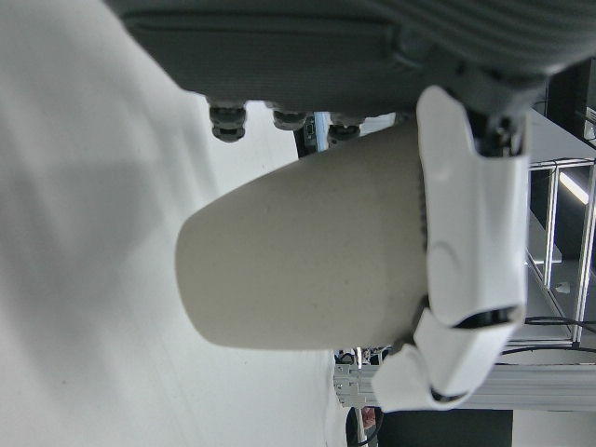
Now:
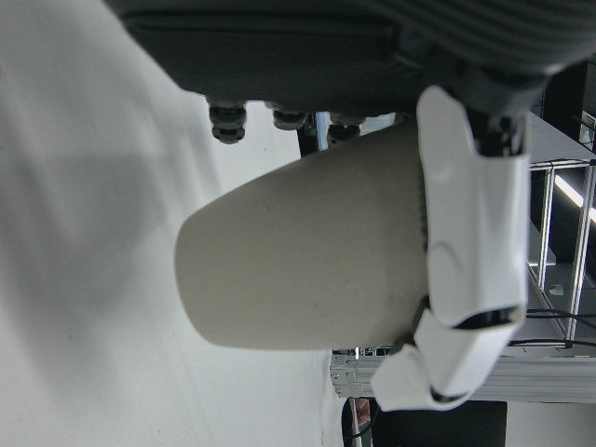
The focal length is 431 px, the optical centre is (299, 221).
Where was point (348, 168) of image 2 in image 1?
moved
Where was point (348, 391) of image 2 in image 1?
[352, 401]
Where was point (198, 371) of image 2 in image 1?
[196, 397]
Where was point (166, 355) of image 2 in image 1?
[162, 385]
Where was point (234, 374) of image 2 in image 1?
[233, 396]
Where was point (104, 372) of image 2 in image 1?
[99, 410]
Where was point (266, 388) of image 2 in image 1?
[267, 406]
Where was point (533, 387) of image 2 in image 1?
[537, 396]
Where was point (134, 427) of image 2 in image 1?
out of view
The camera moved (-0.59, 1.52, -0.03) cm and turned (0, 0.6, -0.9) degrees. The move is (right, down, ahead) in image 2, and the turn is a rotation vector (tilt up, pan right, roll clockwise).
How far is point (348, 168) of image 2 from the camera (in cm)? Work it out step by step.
Same point in image 1: it moved, so can't triangulate
Estimated depth: about 11.3 cm
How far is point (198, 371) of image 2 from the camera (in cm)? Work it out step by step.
Same point in image 1: (196, 397)
Lens distortion: small
Without the rotation = (196, 397) rotated by (0, -0.6, 0.9) degrees = (188, 396)
Parallax in y = 396 - 371 = 25 px
Pixels from centre = 396 - 221 = 175 px
Depth = (focal length * move down - pixels from centre * move ahead) / parallax = (431 * 1.52 - 175 * (-0.03)) / 25 = (655.12 - (-5.25)) / 25 = 660.37 / 25 = 26.4 cm
